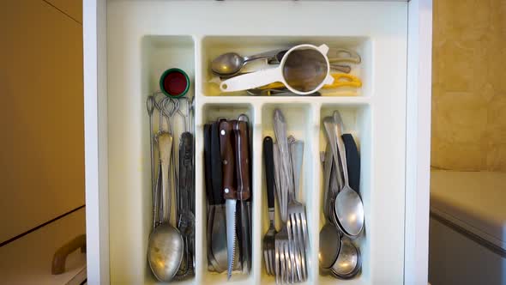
The estimated depth of the metal fork at (x=297, y=210) from the camera is 479 millimeters.
The distance of the spot at pixel (x=128, y=184) from the knife with wooden handle at (x=228, y=188) is about 129 millimeters.
The actual distance between the metal fork at (x=297, y=210) and the white-handled strainer at (x=290, y=72) is close to 194 millimeters.
